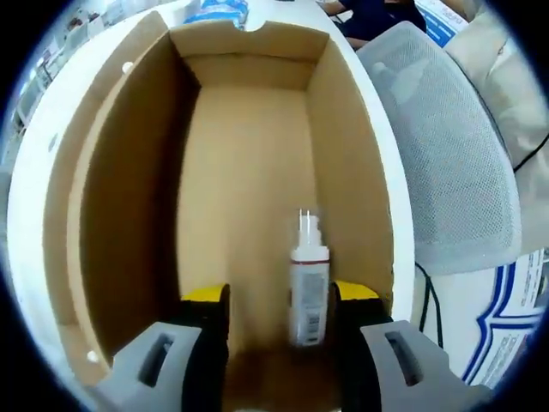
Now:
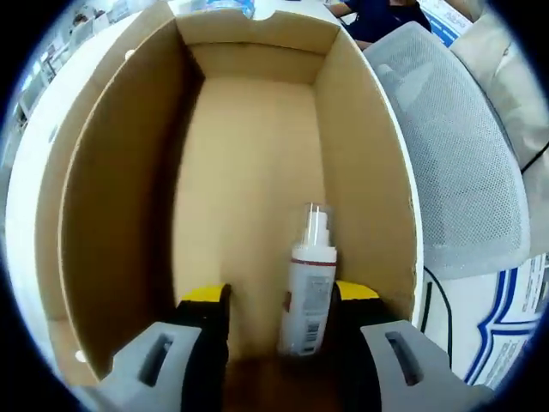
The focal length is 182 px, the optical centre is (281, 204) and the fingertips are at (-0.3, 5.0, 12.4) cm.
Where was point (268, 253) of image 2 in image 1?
[267, 253]
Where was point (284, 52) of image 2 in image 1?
[276, 61]
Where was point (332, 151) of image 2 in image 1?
[322, 155]
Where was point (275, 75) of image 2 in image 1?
[268, 84]
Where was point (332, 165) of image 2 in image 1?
[322, 168]
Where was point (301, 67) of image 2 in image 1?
[293, 75]
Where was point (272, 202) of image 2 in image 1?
[268, 205]
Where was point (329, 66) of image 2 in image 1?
[320, 74]
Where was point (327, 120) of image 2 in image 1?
[318, 126]
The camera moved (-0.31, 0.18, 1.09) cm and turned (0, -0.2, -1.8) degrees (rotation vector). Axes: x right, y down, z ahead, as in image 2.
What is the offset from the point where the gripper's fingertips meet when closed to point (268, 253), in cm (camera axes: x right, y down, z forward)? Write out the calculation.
Same point in image 1: (267, 253)
Lens distortion: small
Corrected for the turn = (267, 253) rotated by (0, 0.2, 1.8) degrees = (266, 253)
Parallax in x = 266 - 268 = -2 px, too small to triangulate
Depth by eye ≈ 13.2 cm
Right of the camera ≈ -0.9 cm
Down from the camera ≈ 3.7 cm
Offset = (right, down, depth) - fingertips = (-0.9, 3.7, 13.2) - (-0.3, 5.0, 12.4) = (-0.6, -1.3, 0.8) cm
Is that point where the fingertips would close? maybe
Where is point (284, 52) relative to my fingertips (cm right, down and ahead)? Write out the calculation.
Same point in image 1: (276, 61)
Lens distortion: too large to triangulate
Depth by eye ≈ 13.4 cm
Right of the camera ≈ 0.3 cm
Down from the camera ≈ -15.1 cm
Offset = (right, down, depth) - fingertips = (0.3, -15.1, 13.4) - (-0.3, 5.0, 12.4) = (0.6, -20.1, 1.0) cm
Is that point where the fingertips would close? no
